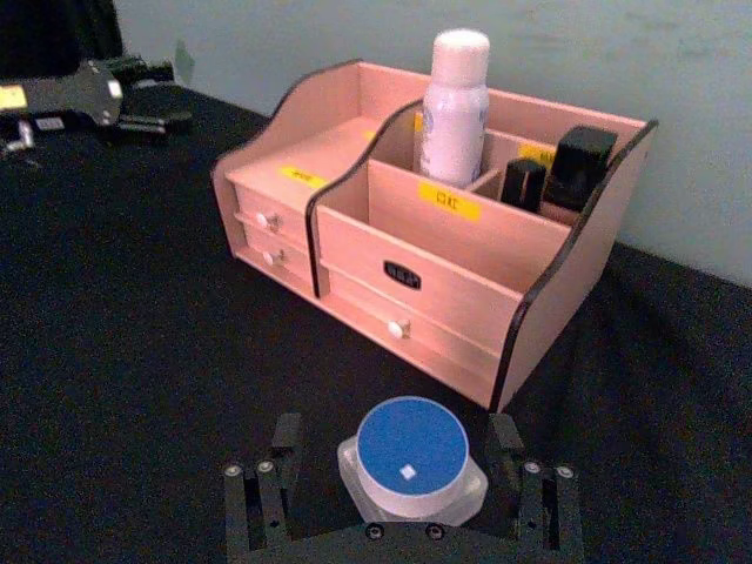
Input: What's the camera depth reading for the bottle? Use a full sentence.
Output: The bottle appears at a camera distance of 29.7 cm.
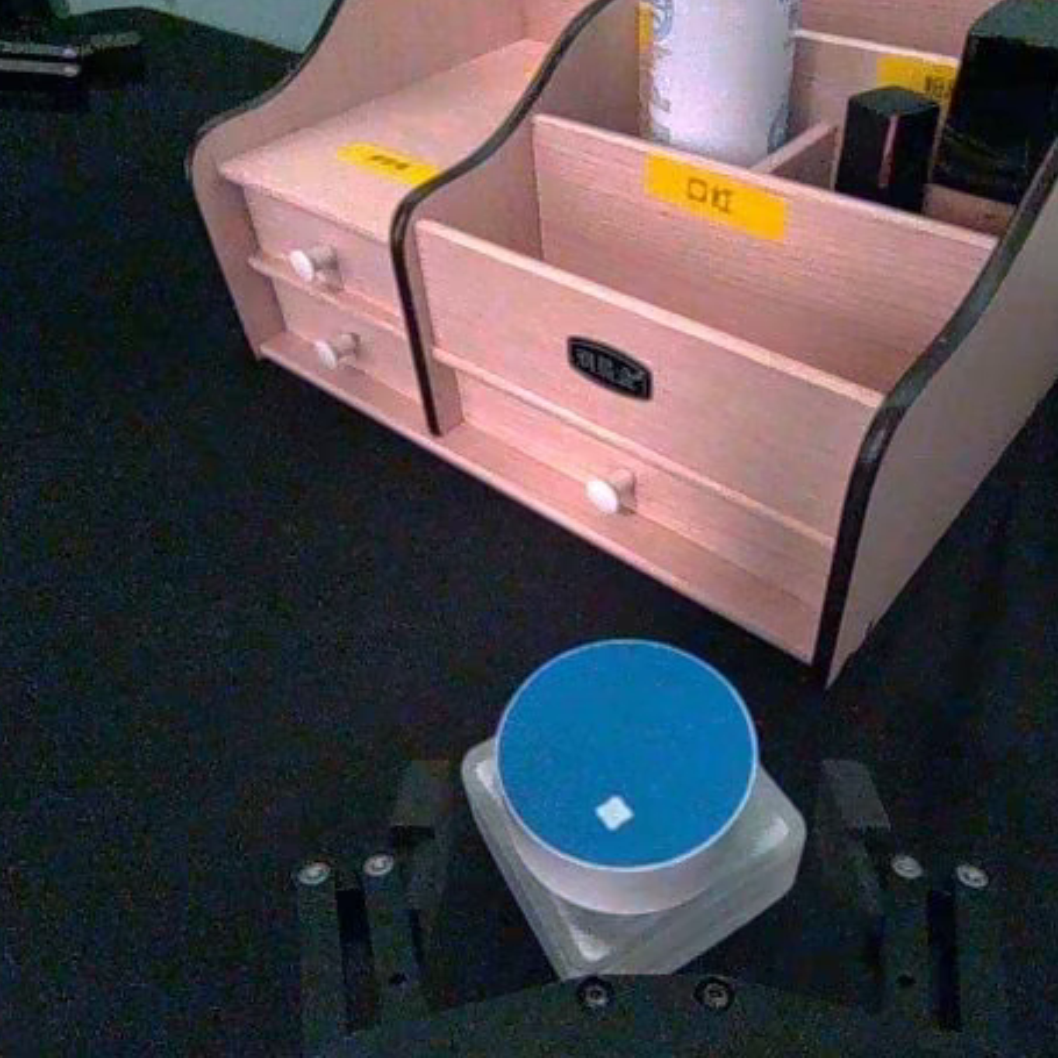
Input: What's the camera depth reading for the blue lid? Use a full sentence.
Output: The blue lid appears at a camera distance of 18.4 cm.
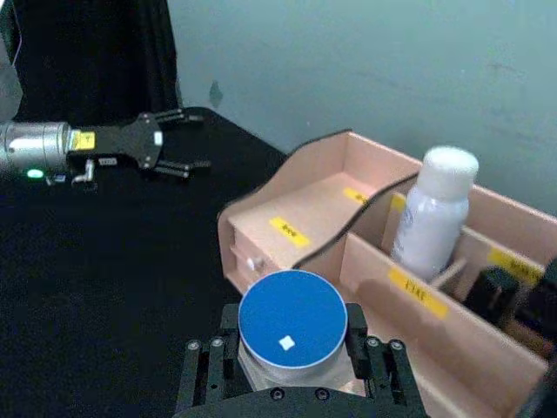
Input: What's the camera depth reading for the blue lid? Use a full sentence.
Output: The blue lid appears at a camera distance of 14.8 cm.
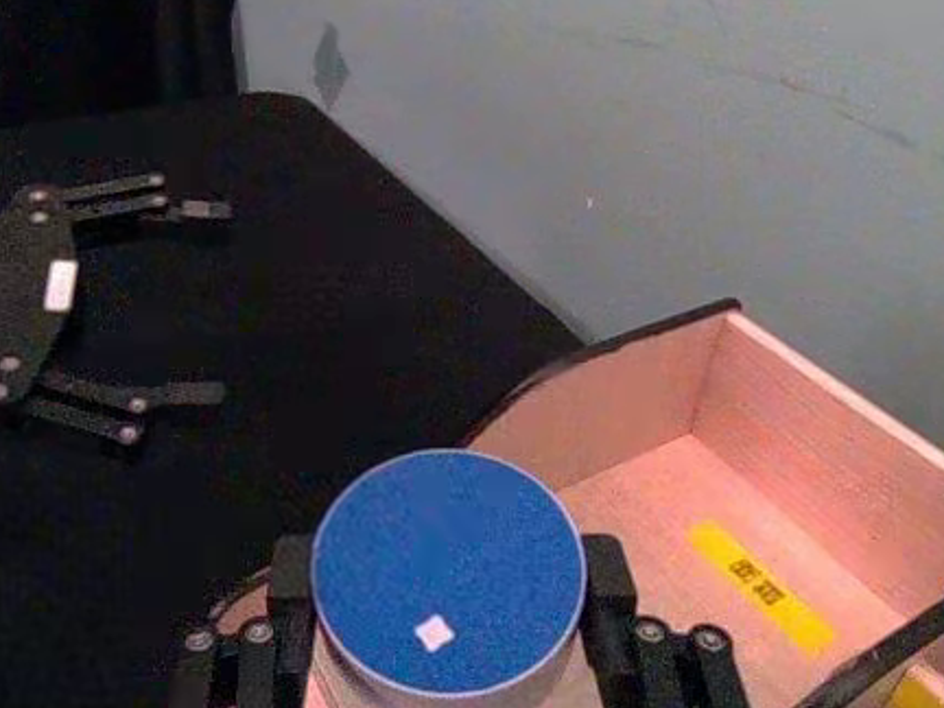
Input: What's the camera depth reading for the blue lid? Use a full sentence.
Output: The blue lid appears at a camera distance of 14.7 cm.
